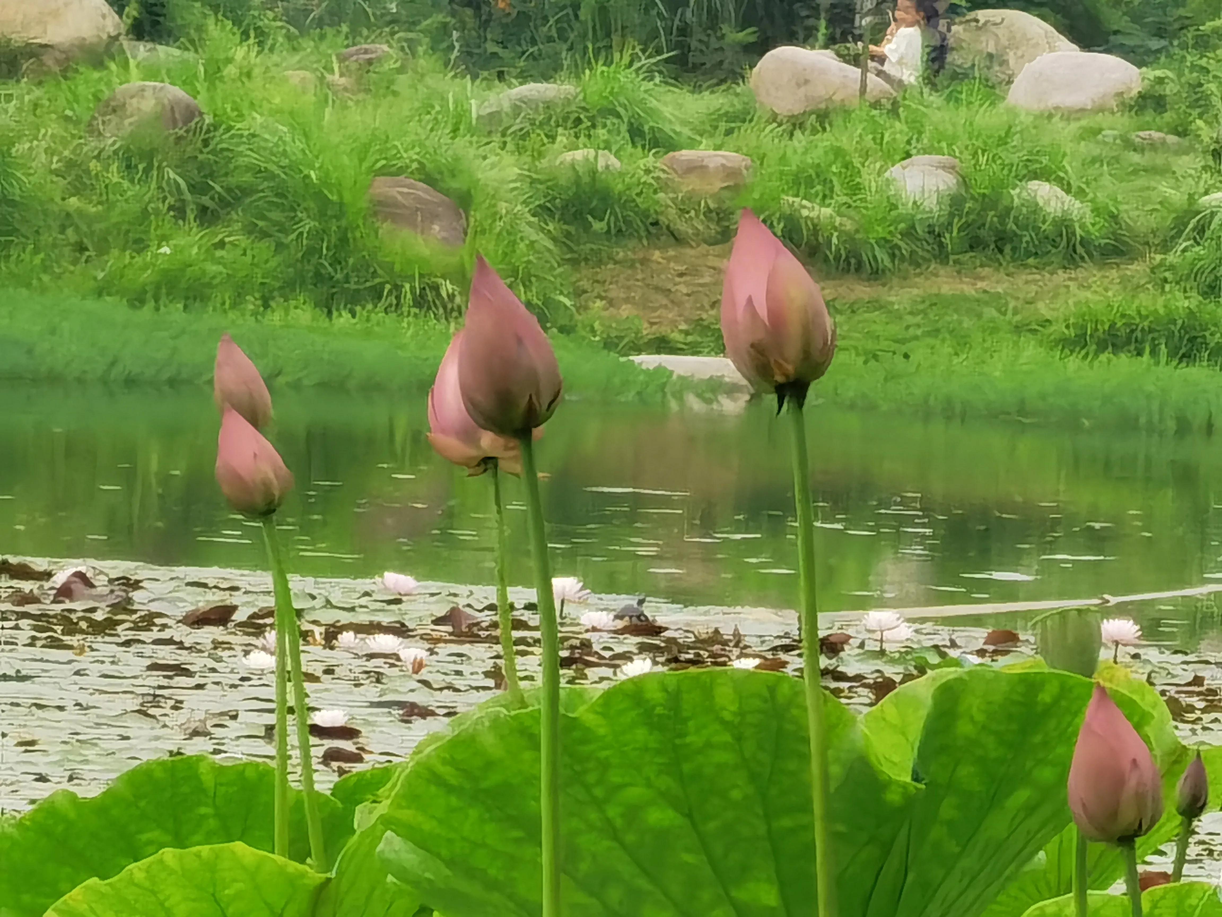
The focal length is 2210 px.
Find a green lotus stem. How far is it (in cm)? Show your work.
Pixel: (300, 690)
Endpoints: (270, 516), (322, 871)
Size in the image = √((322 - 270)² + (871 - 516)²) = 359 px
Real size ≈ 25.5 cm
Depth = focal length · real size / size in the image = 2210 · 25.5 / 359 = 157.0 cm
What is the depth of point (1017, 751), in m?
1.447
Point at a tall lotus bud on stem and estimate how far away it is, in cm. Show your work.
Pixel: (772, 316)
Endpoints: (743, 210), (799, 399)
Size in the image = √((799 - 743)² + (399 - 210)²) = 197 px
Real size ≈ 11.9 cm
Depth = focal length · real size / size in the image = 2210 · 11.9 / 197 = 133.5 cm
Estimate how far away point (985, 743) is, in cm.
144.7
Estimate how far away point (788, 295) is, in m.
1.333
